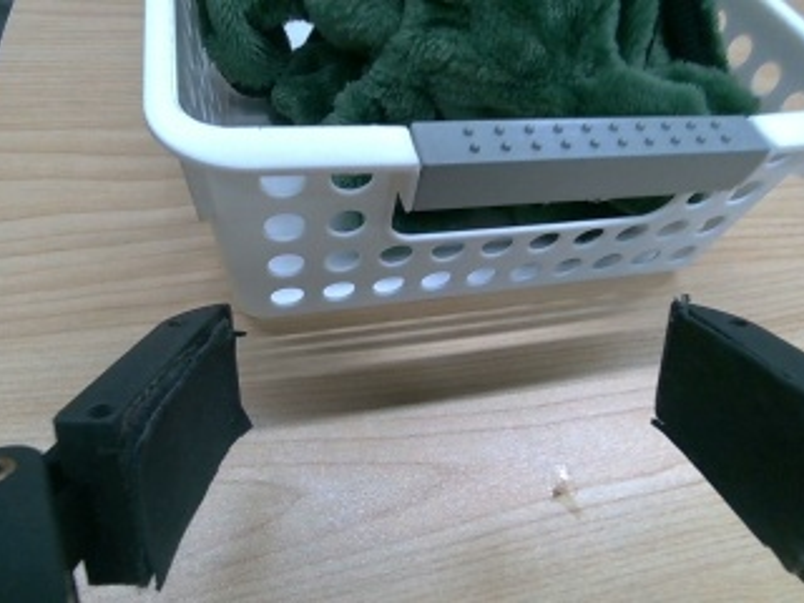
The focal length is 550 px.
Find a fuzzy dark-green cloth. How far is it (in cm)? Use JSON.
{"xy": [400, 61], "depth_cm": 13.5}
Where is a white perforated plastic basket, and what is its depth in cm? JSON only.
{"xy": [315, 252], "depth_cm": 13.3}
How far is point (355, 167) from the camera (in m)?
0.10
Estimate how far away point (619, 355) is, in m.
0.17
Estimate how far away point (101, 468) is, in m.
0.06
